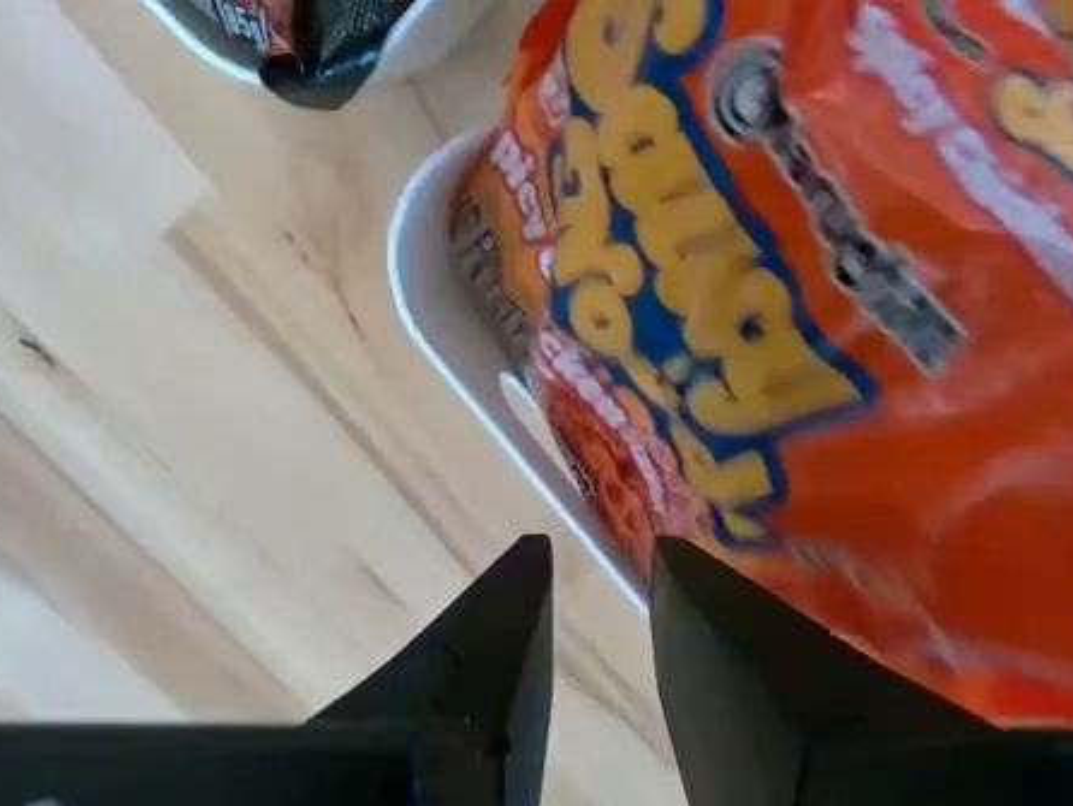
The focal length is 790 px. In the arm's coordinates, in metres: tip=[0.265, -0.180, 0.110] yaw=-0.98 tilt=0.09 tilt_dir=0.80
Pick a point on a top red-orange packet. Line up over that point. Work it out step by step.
Top red-orange packet: at (691, 458)
Going straight down, the gripper lands at: (582, 386)
Offset right in the picture ≈ 0.011 m
Offset up in the picture ≈ 0.016 m, ignoring height (the point only appears below the landing spot because of the viewpoint)
Picture right, in the arm's axes = (cos(yaw), sin(yaw)) = (cos(-0.98), sin(-0.98)) = (0.557, -0.830)
Picture up, in the arm's axes = (-sin(yaw), cos(yaw)) = (0.830, 0.557)
Move = offset right × picture right + offset up × picture up = 0.011 × (0.557, -0.830) + 0.016 × (0.830, 0.557) = (0.019, 0.000) m
New position = tip + move = (0.265, -0.180) + (0.019, 0.000) = (0.284, -0.180) m
Length of the move = √(0.019² + 0.000²) = 0.019 m
Lined up before the move (within 0.02 m)? 0.019 < 0.02, so yes
